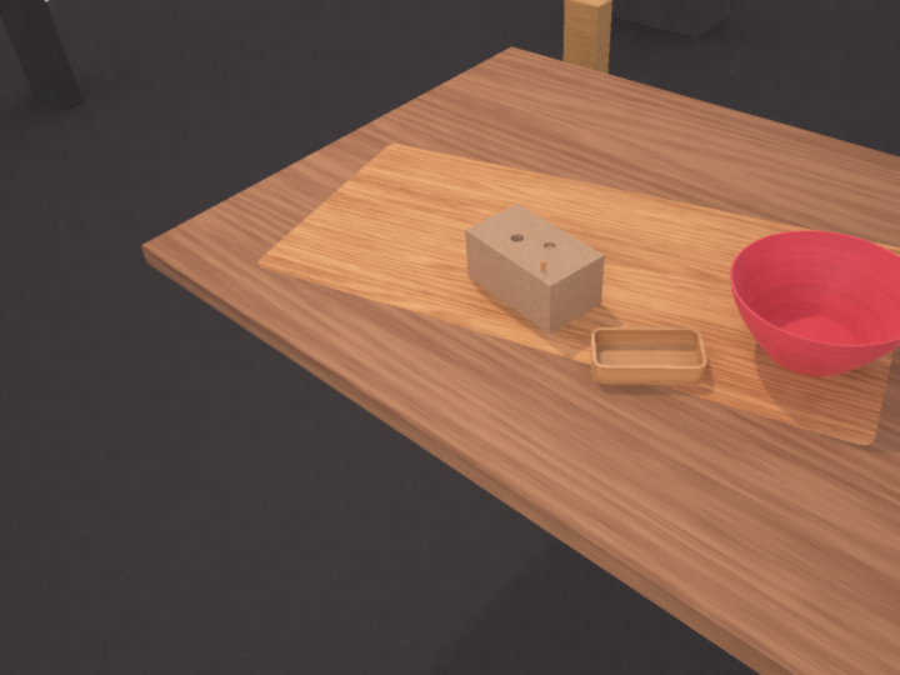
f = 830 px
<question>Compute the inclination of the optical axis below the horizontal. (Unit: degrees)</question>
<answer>41 degrees</answer>
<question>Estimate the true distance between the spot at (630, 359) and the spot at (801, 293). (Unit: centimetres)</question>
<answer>19.3 cm</answer>
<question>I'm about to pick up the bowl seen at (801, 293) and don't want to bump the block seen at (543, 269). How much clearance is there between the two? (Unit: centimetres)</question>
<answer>12.2 cm</answer>
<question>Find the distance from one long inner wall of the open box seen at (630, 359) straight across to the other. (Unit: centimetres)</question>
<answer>5.0 cm</answer>
